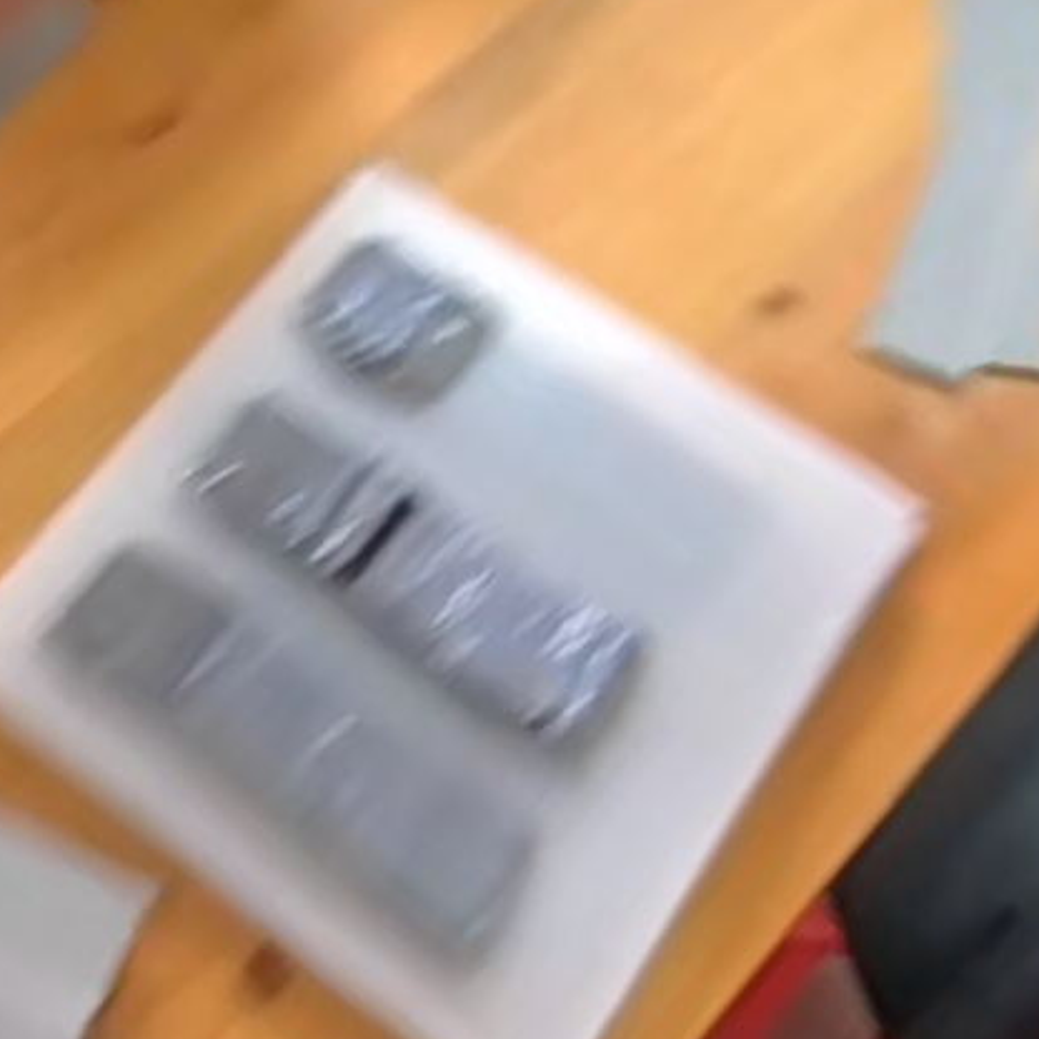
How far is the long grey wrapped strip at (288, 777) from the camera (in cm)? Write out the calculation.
Edges: (78, 589), (509, 915)
Real size ≈ 11.6 cm
Size in pixels = √((509 − 78)² + (915 − 589)²) = 540 px
Focal length ≈ 1540 px
Distance from the camera = focal length × real size ÷ size in pixels = 1540 × 11.6 ÷ 540 = 33.1 cm
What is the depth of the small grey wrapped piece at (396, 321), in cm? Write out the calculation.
Edges: (329, 266), (463, 374)
Real size ≈ 4.2 cm
Size in pixels = √((463 − 329)² + (374 − 266)²) = 172 px
Distance from the camera = focal length × real size ÷ size in pixels = 1540 × 4.2 ÷ 172 = 37.6 cm
